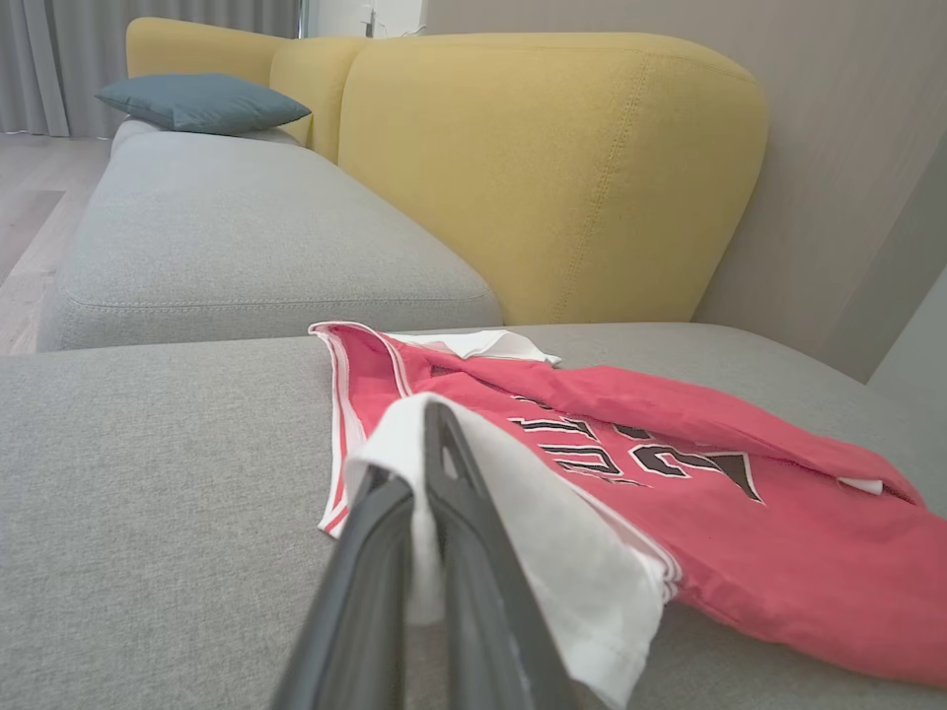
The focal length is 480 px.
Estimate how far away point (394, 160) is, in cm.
108.2
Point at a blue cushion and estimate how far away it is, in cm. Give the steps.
Position in the image: (202, 102)
Opposite edges: (97, 95), (309, 111)
Size in the image = sqrt((309 - 97)**2 + (111 - 95)**2) = 213 px
Real size ~ 65.1 cm
Depth = focal length * real size / size in the image = 480 * 65.1 / 213 = 146.7 cm
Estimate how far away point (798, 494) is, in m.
0.279
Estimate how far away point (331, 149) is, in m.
1.518
